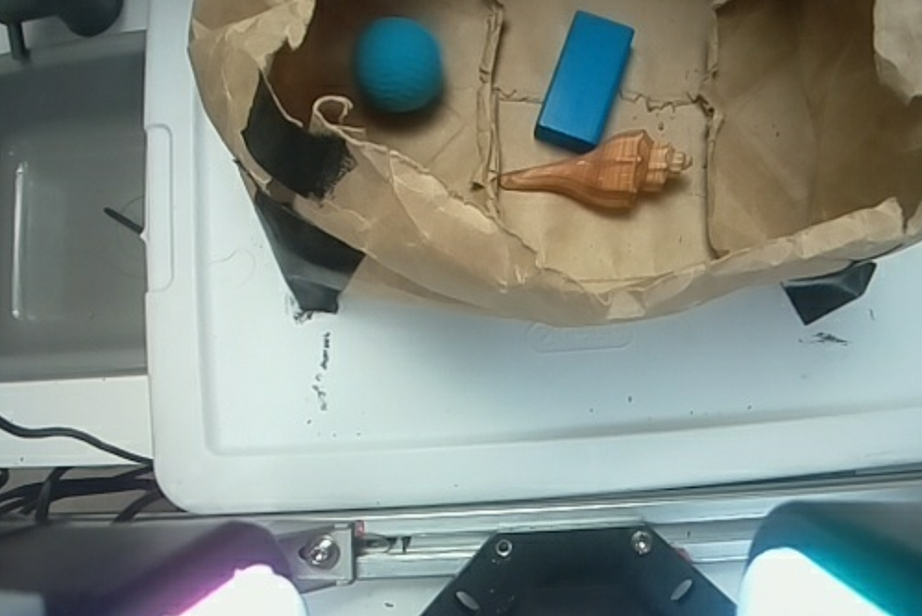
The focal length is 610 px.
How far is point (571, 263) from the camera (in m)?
0.290
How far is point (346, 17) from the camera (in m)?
0.294
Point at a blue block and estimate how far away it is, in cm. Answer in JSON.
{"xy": [594, 58], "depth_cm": 28.1}
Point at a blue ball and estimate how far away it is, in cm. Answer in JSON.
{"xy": [396, 54], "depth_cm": 27.2}
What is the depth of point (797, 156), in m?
0.291
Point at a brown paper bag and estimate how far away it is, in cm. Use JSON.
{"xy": [802, 76], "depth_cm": 29.1}
